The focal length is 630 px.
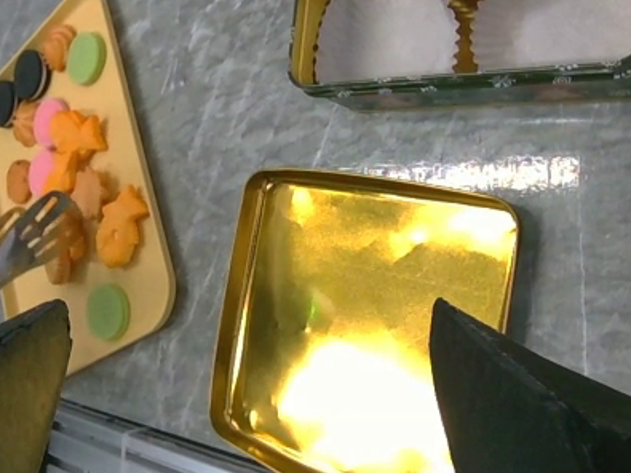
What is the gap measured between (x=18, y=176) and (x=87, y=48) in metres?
0.14

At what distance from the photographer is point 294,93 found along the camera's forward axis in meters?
0.40

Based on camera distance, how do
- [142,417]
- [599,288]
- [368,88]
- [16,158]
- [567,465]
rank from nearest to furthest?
1. [567,465]
2. [599,288]
3. [368,88]
4. [142,417]
5. [16,158]

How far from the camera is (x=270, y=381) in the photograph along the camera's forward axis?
392 mm

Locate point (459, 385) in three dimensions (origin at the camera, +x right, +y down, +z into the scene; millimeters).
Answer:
(28, 30, 126)

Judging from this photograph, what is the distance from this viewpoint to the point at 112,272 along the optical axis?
1.592 ft

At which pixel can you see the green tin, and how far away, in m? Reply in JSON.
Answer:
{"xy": [480, 88], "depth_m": 0.287}

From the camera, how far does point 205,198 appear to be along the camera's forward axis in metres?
0.44

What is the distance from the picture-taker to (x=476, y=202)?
0.32 meters

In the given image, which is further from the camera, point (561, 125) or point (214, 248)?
point (214, 248)

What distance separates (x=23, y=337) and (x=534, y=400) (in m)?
0.09

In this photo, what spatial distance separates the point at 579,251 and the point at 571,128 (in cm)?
5.8

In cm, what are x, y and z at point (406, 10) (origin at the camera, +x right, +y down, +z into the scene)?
(4.9, -12.2, 34.3)

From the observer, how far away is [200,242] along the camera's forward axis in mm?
437

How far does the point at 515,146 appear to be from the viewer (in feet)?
1.04

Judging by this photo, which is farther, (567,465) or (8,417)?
(8,417)

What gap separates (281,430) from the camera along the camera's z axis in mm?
384
